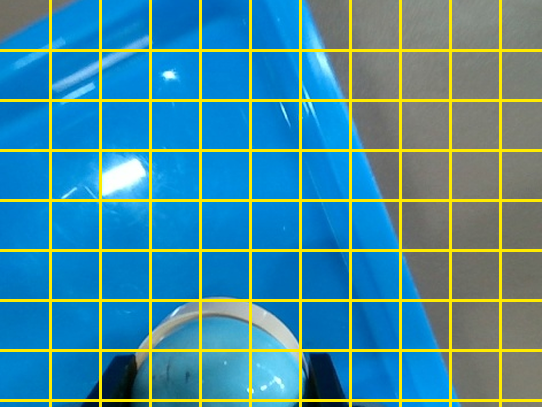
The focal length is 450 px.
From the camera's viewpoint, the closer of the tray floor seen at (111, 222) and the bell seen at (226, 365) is the bell.
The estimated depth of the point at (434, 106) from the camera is 20.5 cm.
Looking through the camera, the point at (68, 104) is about 22.0 cm away.
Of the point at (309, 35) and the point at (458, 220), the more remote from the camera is the point at (458, 220).
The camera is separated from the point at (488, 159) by 20.6 cm.
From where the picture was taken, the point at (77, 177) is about 22.5 cm away.
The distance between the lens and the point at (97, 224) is 22.8 cm.
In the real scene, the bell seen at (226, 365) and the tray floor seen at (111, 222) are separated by 12.7 cm, point to point.
